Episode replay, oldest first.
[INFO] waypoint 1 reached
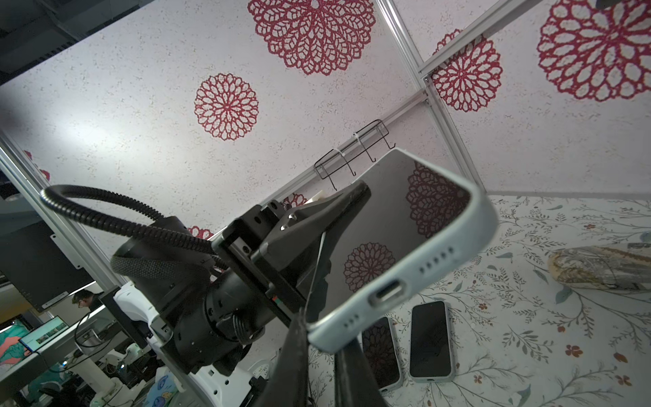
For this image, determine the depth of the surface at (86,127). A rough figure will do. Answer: 22 inches
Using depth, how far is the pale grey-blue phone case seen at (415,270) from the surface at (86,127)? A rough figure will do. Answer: 32 inches
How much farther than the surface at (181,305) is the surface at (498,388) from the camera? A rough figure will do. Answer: 4 inches
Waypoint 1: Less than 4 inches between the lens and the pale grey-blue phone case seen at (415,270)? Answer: yes
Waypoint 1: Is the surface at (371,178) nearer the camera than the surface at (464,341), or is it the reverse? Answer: the surface at (371,178)
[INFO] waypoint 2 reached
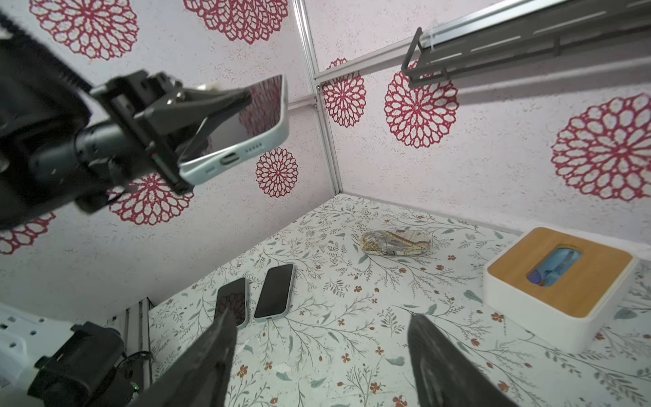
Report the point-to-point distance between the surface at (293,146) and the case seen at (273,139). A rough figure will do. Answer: 29 inches
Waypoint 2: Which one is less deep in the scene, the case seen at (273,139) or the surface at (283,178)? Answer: the case seen at (273,139)
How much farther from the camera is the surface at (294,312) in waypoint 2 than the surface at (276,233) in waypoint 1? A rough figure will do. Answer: 12 inches
